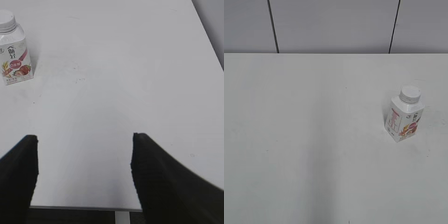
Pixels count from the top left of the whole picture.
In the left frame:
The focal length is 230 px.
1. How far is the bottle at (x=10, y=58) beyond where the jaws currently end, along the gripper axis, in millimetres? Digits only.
278
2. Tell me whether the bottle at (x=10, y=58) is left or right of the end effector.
left
